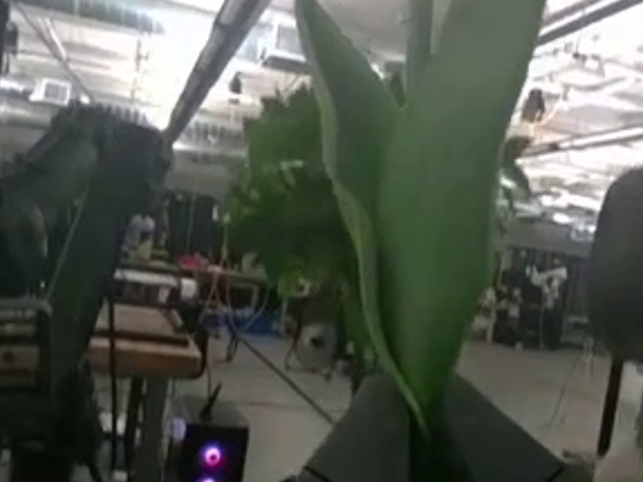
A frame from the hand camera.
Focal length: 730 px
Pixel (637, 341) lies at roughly 14 centimeters from the camera.
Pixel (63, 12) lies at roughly 435 centimeters from the camera.
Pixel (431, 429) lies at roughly 9 centimeters from the camera.
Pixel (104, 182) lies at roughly 66 centimeters from the camera.
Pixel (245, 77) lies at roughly 456 centimeters from the camera.
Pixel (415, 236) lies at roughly 10 centimeters from the camera.
